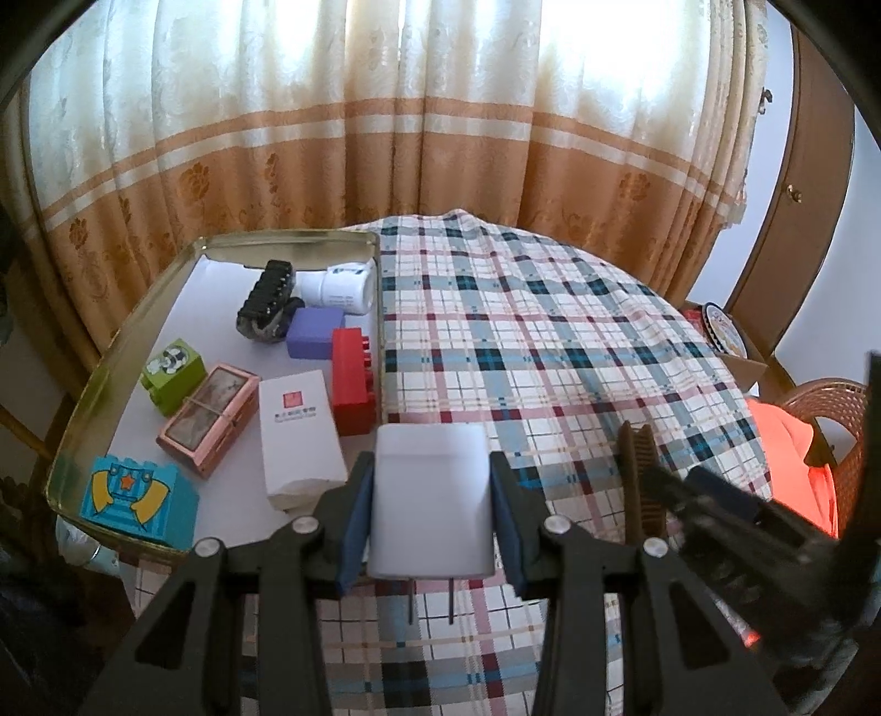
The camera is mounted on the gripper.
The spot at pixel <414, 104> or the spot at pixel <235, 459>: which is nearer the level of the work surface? The spot at pixel <235, 459>.
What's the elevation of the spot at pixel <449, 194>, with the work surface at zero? 0.0 centimetres.
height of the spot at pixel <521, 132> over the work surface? 13.5 centimetres.
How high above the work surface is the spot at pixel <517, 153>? 9.5 centimetres.
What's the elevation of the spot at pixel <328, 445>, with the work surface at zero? 4.2 centimetres.
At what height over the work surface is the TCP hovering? 6.3 centimetres.
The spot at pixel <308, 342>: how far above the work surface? 3.1 centimetres.
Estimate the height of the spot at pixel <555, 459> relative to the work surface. 0.0 centimetres.
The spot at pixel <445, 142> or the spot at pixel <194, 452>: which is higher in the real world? The spot at pixel <445, 142>.
